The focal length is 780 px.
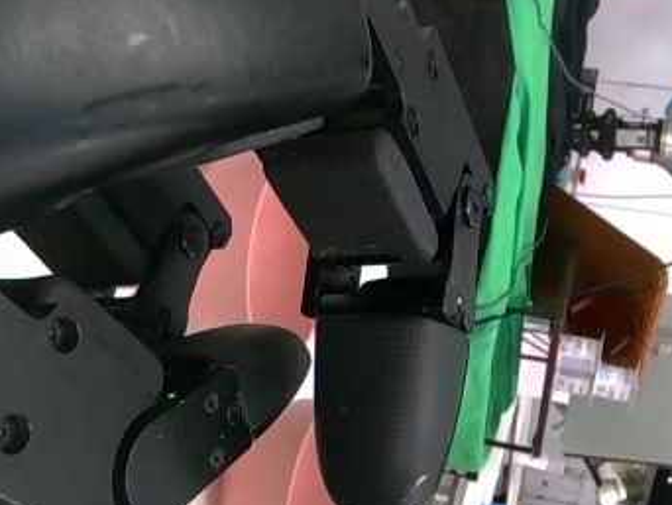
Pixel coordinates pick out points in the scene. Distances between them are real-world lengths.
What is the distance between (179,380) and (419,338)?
0.129 feet

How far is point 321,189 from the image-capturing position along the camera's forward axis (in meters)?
0.12

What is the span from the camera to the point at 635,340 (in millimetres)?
1198

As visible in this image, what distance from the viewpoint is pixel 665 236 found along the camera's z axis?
2.23m

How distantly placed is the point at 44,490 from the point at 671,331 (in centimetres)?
183.4

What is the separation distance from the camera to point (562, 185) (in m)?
1.48

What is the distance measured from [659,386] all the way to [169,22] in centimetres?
171.1

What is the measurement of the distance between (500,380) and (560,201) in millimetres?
361

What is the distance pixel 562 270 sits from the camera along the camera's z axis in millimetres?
1272

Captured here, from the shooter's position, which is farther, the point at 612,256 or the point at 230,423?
the point at 612,256

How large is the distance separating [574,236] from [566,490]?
2444 mm

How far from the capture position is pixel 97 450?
9.3 cm

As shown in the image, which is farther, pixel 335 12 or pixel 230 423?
pixel 230 423

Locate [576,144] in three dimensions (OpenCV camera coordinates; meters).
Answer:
(0.449, -0.201, 1.440)

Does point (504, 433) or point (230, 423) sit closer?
point (230, 423)

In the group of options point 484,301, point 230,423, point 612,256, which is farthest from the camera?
point 612,256

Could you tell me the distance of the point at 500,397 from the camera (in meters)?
1.24

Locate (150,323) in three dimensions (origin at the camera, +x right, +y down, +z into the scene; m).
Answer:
(-0.028, 0.011, 0.120)

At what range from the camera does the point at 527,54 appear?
3.227 ft

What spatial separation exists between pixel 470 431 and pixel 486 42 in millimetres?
592

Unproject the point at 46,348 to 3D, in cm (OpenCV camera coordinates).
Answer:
(-3.2, 1.1, 8.7)

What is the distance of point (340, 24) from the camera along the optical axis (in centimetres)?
9.1

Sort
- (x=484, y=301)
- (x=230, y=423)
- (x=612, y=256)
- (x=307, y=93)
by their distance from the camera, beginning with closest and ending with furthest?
(x=307, y=93), (x=230, y=423), (x=484, y=301), (x=612, y=256)
